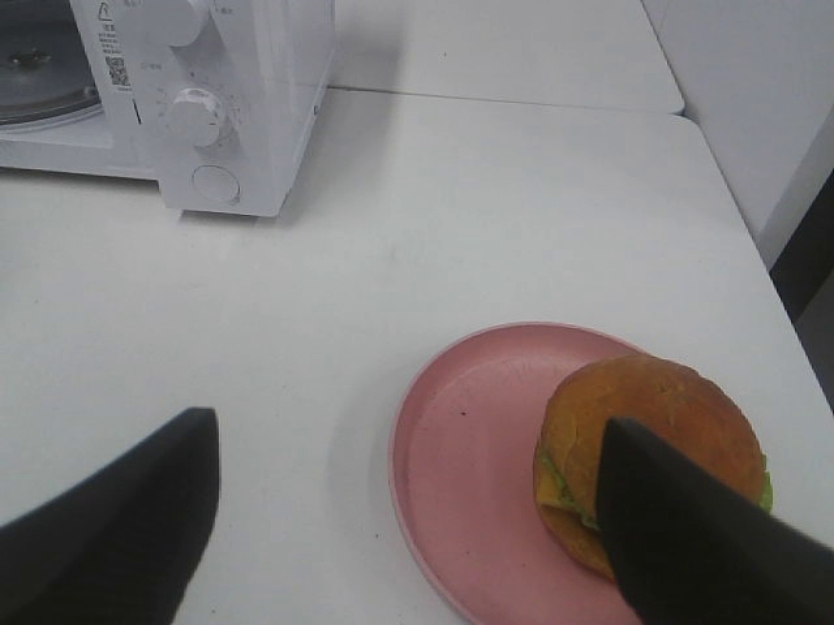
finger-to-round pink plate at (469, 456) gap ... 27.5 cm.
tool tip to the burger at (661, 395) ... 20.4 cm.
